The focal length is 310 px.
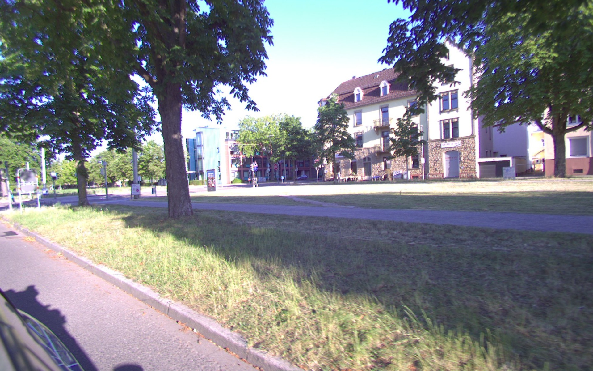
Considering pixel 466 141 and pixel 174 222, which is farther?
pixel 466 141

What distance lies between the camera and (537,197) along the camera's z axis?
434 inches

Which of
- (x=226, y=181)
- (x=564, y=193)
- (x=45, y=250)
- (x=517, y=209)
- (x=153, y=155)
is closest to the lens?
(x=45, y=250)

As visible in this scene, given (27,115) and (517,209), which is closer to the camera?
(517,209)

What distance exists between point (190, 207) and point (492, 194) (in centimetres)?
1232

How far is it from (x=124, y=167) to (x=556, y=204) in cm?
7759

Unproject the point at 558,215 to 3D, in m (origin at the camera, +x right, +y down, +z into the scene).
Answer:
(5.72, 0.64, 6.62)

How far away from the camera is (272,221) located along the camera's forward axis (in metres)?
8.41

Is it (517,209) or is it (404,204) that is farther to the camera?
(404,204)

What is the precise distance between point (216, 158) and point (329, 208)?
68.7 m

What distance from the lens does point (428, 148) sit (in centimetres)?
4085

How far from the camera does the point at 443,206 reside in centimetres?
991

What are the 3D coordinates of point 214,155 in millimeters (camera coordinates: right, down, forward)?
(-19138, -6960, 76334)

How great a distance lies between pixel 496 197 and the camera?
11685mm

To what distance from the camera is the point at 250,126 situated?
74784mm

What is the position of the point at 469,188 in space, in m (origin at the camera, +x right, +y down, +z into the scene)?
(10.22, 0.20, 17.72)

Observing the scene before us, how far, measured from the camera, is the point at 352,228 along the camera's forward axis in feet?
22.3

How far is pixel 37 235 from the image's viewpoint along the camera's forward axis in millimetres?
9543

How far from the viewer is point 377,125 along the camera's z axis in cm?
4554

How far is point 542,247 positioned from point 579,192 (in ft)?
35.4

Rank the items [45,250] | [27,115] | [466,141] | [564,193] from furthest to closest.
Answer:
[466,141] > [27,115] > [564,193] > [45,250]

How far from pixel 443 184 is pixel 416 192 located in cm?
741

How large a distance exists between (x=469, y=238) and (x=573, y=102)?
24.5 metres
